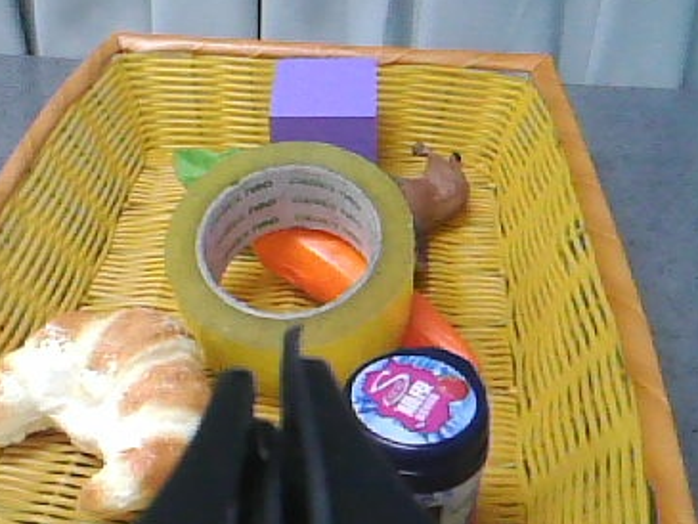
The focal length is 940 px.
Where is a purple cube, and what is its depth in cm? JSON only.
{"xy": [322, 106], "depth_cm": 52.3}
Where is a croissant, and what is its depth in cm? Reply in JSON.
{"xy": [102, 396], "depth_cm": 36.5}
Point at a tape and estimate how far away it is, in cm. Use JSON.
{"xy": [293, 245], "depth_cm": 46.9}
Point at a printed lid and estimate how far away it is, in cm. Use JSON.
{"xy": [417, 414], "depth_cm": 29.9}
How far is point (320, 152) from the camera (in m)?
0.44
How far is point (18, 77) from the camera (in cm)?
75.0
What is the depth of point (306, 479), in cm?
8.6
